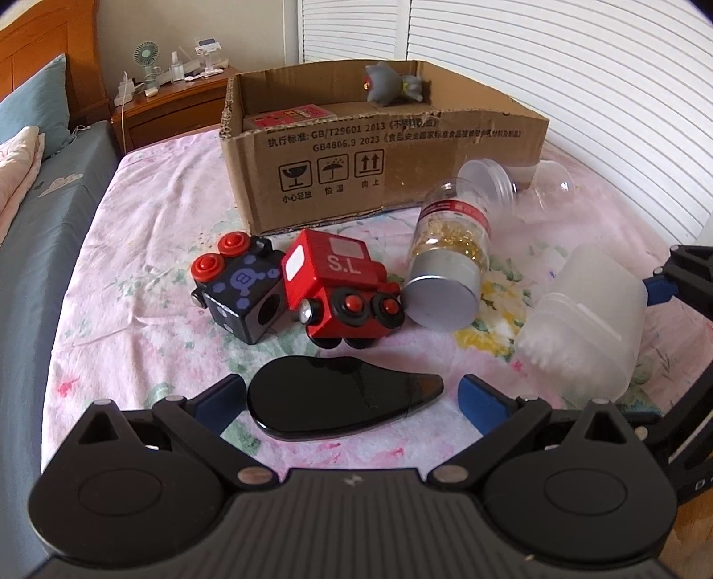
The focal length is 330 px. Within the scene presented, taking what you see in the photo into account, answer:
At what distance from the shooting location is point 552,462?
5.5cm

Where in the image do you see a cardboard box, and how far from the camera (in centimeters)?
[379, 147], 19.4 centimeters

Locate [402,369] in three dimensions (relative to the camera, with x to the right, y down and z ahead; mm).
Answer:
(24, 35, 158)

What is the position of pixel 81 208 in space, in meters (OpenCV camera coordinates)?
(-0.541, -0.180, 0.478)

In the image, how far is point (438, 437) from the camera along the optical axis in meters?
0.135

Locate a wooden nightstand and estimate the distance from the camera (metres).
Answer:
[170,103], 0.788 metres

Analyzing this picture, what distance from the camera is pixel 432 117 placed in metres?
0.186

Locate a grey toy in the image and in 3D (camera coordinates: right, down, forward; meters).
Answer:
[390, 83], at (0.046, -0.263, 0.340)

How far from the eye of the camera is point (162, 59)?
897 millimetres

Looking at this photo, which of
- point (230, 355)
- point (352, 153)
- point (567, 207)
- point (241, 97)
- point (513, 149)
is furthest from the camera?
point (241, 97)

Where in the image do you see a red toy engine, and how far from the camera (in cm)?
[341, 285], 14.3 cm

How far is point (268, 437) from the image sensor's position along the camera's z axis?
0.133 metres

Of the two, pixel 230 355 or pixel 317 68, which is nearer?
pixel 230 355

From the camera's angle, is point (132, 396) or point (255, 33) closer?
point (132, 396)

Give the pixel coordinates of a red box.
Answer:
(290,117)

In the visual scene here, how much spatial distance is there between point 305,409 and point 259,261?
0.079 metres

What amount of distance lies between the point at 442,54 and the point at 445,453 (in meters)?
0.762

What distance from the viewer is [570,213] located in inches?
9.85

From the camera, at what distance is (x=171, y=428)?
0.072 m

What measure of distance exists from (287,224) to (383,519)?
197 mm

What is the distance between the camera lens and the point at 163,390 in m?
0.146

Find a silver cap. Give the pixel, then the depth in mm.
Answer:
(450, 263), 147 mm

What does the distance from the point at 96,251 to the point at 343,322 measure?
231 mm
